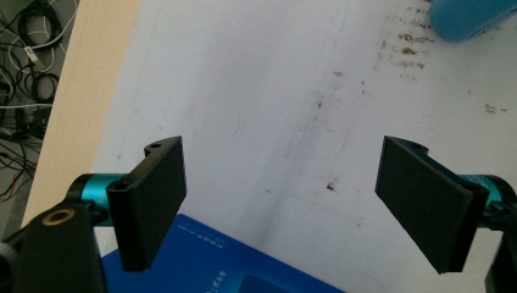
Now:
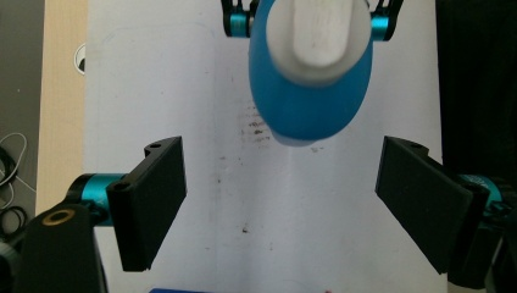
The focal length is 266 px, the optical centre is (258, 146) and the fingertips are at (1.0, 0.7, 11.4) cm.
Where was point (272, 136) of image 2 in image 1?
[429, 64]
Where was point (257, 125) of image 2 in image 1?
[412, 40]
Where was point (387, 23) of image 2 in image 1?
out of view
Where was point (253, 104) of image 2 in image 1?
[418, 7]
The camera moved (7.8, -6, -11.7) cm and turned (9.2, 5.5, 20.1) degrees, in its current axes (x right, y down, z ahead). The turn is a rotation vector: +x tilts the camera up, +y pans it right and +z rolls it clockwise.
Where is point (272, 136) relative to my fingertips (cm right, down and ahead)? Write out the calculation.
Match in image 1: (429, 64)
Lens distortion: small
Corrected for the turn = (429, 64) rotated by (-9.2, -5.5, -20.1) degrees = (361, 67)
Disparity in x = 361 - 272 = 89 px
Pixels from centre = 361 - 258 = 103 px
Depth = (focal length * move right - pixels from centre * move ahead) / disparity = (266 * 7.8 - 103 * (-11.7)) / 89 = (2074.8 - (-1205.1)) / 89 = 3279.9 / 89 = 36.9 cm
Right of the camera = (x - centre x) * depth / focal length = (272 - 258) * 36.9 / 266 = 1.9 cm
Down from the camera = (y - centre y) * depth / focal length = (136 - 146) * 36.9 / 266 = -1.4 cm
Offset = (right, down, depth) - fingertips = (1.9, -1.4, 36.9) - (1.0, 0.7, 11.4) = (0.9, -2.1, 25.5) cm
Between the fingers? no
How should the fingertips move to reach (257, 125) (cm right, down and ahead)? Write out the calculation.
Match in image 1: (412, 40)
Lens distortion: small
Corrected for the turn = (412, 40) rotated by (-9.2, -5.5, -20.1) degrees = (339, 53)
Disparity in x = 339 - 257 = 82 px
Pixels from centre = 339 - 258 = 81 px
Depth = (focal length * move right - pixels from centre * move ahead) / disparity = (266 * 7.8 - 81 * (-11.7)) / 82 = (2074.8 - (-947.7)) / 82 = 3022.5 / 82 = 36.9 cm
Right of the camera = (x - centre x) * depth / focal length = (257 - 258) * 36.9 / 266 = -0.1 cm
Down from the camera = (y - centre y) * depth / focal length = (125 - 146) * 36.9 / 266 = -2.9 cm
Offset = (right, down, depth) - fingertips = (-0.1, -2.9, 36.9) - (1.0, 0.7, 11.4) = (-1.1, -3.6, 25.5) cm
Between the fingers? no
